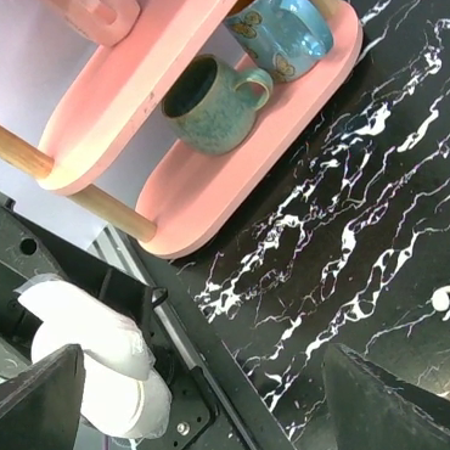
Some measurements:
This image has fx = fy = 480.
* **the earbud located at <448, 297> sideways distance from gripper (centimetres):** 21 to the right
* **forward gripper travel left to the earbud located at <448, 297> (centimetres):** 17
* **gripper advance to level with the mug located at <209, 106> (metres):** 0.42
